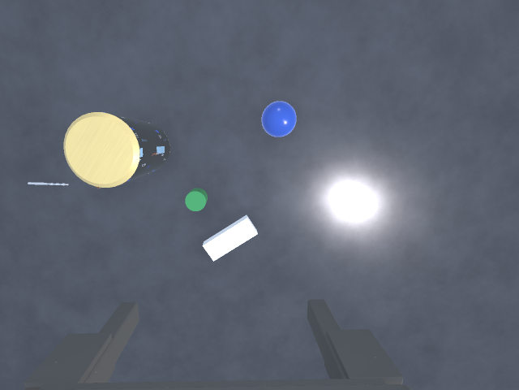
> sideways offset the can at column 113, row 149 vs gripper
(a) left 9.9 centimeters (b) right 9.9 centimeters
(a)
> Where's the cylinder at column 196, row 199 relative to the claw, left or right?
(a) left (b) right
(a)
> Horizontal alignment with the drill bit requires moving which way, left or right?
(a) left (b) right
(a)
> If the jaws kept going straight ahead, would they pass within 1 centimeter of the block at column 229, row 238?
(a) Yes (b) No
(b)
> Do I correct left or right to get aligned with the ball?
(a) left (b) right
(b)
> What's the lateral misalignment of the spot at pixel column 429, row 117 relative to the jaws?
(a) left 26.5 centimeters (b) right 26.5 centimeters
(b)
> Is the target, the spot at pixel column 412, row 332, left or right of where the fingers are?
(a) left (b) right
(b)
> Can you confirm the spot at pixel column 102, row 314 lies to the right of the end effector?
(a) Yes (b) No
(b)
